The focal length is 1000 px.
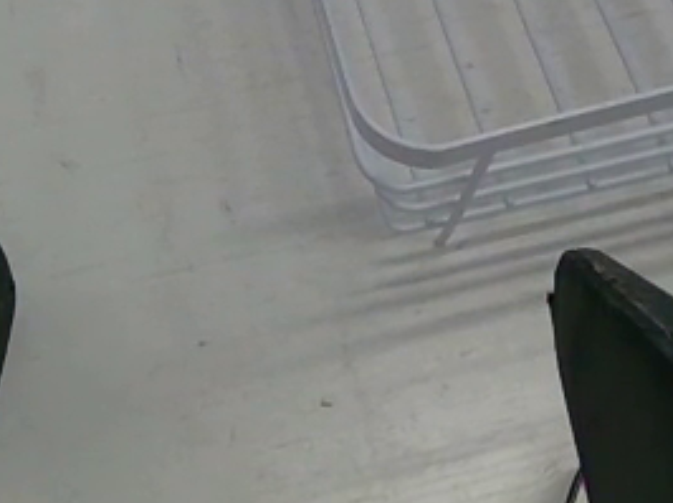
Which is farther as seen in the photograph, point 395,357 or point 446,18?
point 446,18

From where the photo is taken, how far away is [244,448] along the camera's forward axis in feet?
1.094

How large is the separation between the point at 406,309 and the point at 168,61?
0.138 m

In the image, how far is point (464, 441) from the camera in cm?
33.5

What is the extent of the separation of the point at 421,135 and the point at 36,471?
0.594 feet

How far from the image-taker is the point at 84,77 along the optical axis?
1.272 feet

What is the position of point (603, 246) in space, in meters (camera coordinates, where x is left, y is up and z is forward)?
(-0.096, 0.002, 0.361)

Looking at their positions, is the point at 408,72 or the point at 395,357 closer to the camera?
the point at 395,357

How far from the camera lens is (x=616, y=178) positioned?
1.211ft

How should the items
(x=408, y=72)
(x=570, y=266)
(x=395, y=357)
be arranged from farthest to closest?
(x=408, y=72)
(x=395, y=357)
(x=570, y=266)

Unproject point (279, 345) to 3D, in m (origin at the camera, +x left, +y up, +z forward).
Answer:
(0.020, -0.032, 0.346)

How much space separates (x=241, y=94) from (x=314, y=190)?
51 mm

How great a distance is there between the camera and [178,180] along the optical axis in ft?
1.215

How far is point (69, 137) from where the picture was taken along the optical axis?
37.7cm

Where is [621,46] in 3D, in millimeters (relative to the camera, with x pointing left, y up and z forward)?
(-114, 82, 393)

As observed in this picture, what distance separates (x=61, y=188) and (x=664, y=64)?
0.239 metres

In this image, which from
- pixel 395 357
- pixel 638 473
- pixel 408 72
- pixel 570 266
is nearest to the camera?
pixel 638 473

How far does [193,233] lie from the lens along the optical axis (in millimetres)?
362

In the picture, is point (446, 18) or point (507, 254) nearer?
point (507, 254)

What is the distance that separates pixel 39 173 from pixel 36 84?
1.56 inches

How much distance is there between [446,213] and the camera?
362 millimetres

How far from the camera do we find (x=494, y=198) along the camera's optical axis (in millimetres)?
366

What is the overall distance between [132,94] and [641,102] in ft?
0.673
